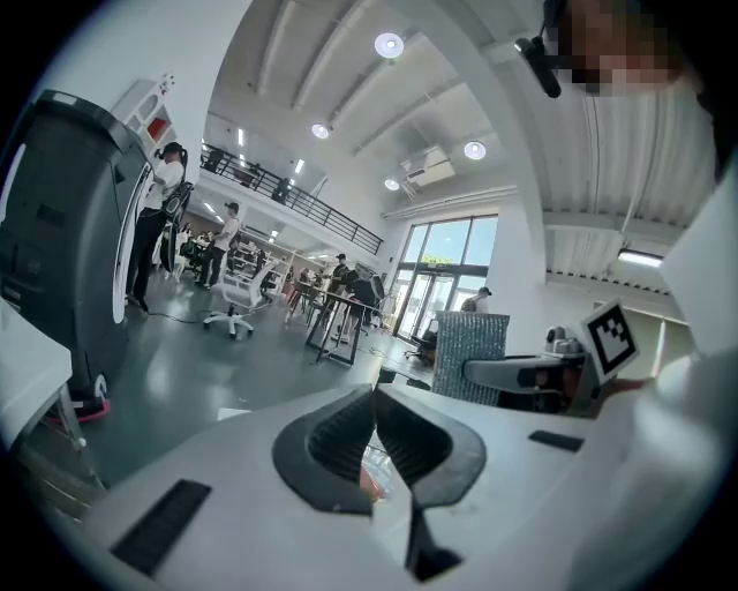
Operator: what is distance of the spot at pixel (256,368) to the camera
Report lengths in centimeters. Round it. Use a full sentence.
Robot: Measured from the camera, the spot at pixel (256,368) is 121 centimeters away.
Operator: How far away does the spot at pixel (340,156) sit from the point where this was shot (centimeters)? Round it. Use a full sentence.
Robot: The depth of the spot at pixel (340,156) is 465 centimeters.
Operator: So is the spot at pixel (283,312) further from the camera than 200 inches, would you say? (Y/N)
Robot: N.
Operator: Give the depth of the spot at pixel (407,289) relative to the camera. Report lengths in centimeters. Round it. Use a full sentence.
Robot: The z-distance from the camera to the spot at pixel (407,289) is 537 centimeters.
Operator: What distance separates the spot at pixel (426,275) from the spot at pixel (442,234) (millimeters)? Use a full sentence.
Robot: The direct distance between the spot at pixel (426,275) and the spot at pixel (442,234) works out to 1394 millimeters.
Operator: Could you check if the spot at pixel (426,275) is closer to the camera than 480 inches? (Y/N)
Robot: Y.
